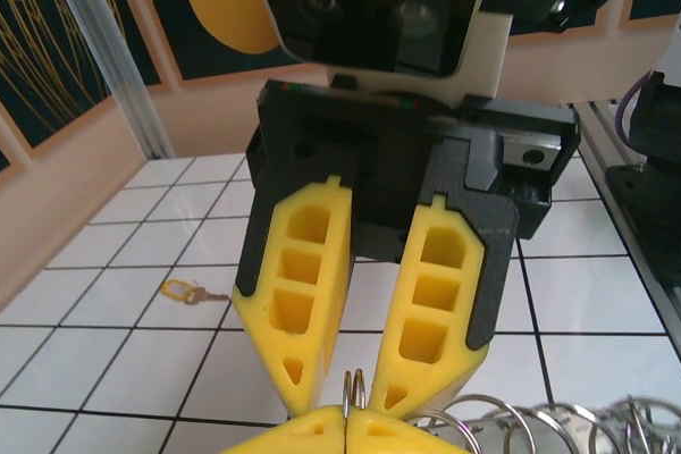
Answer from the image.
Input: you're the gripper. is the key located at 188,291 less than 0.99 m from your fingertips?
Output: yes
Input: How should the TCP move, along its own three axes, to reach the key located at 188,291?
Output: 0.173 m left, then 0.177 m down, then 0.369 m forward
